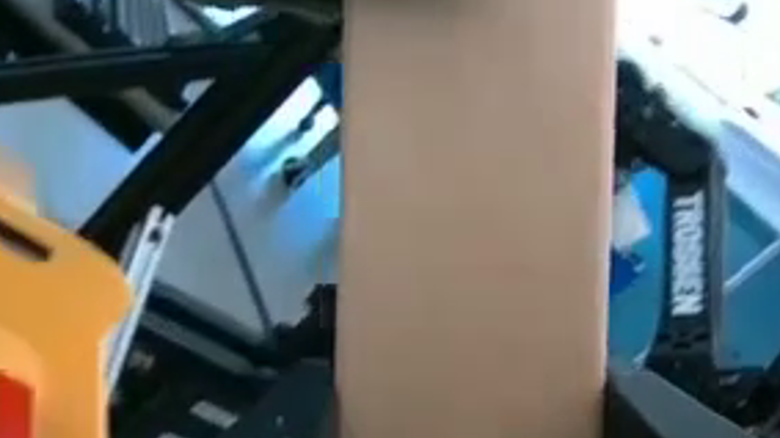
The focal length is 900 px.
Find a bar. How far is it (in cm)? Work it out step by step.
Pixel: (480, 252)
Endpoints: (341, 247), (608, 253)
Span in the image = √((608 - 341)² + (253 - 247)²) = 267 px
Real span ≈ 2.8 cm
Depth = focal length × real span / span in the image = 900 × 2.8 / 267 = 9.4 cm
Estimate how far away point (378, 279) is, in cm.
9.5
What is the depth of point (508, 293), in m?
0.095
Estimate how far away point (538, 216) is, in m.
0.095
